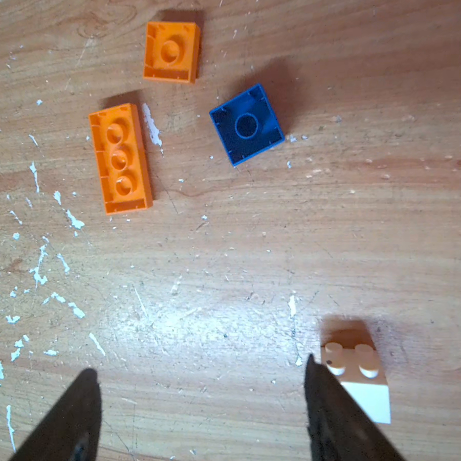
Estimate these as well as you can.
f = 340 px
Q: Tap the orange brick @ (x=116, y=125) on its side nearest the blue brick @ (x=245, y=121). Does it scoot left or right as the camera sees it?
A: left
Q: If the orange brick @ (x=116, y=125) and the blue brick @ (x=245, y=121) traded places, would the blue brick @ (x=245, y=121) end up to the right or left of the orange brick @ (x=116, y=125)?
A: left
